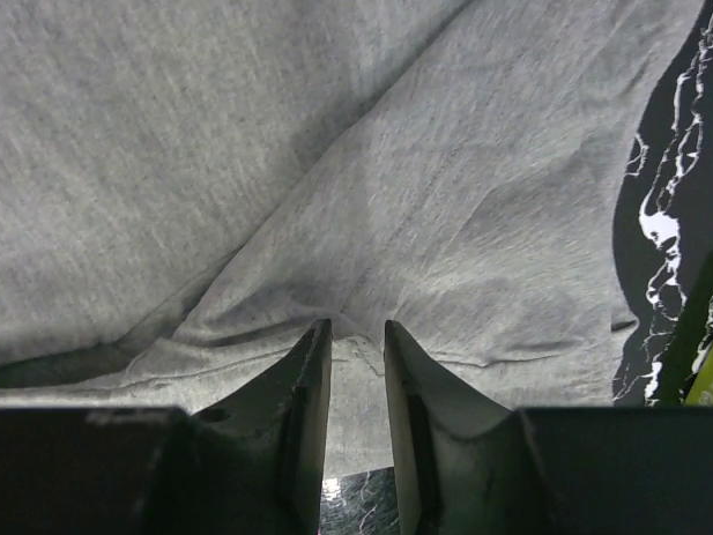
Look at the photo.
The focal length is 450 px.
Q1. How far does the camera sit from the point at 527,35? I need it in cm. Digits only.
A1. 14.6

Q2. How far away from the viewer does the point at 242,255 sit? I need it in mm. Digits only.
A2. 152

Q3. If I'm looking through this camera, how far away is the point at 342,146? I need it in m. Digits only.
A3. 0.148

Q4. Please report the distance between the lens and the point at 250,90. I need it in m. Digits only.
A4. 0.140

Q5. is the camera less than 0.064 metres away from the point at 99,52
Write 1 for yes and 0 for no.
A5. 0

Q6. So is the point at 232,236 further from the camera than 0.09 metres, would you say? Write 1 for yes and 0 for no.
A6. 1

